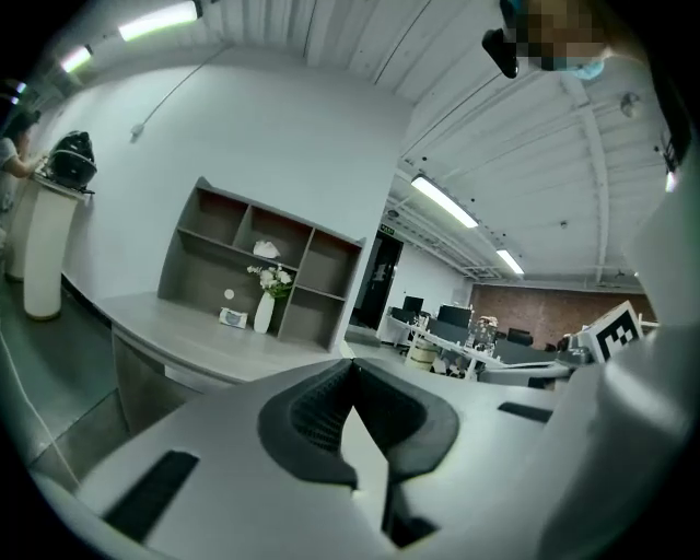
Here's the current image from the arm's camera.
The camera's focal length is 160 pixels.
1. Of the two, the spot at pixel (502, 294) and the spot at pixel (497, 245), which one is farther back?
spot at pixel (502, 294)
2. How far from the spot at pixel (403, 394) is the spot at pixel (448, 343) in m? Number only.
2.61
3. Estimate the distance from the camera to the spot at pixel (448, 343). I need it in m. Number only.
2.10
4. Would you say the spot at pixel (422, 323) or the spot at pixel (228, 164) is farther from the camera?
spot at pixel (422, 323)
